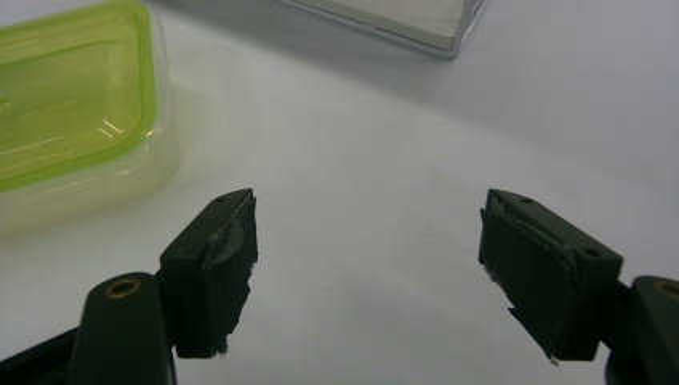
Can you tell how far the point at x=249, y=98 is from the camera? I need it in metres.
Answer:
0.22
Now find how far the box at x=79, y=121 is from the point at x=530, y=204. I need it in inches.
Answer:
10
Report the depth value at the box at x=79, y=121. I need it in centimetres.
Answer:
22
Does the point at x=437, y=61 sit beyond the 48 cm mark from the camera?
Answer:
no
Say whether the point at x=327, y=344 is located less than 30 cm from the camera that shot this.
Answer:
yes
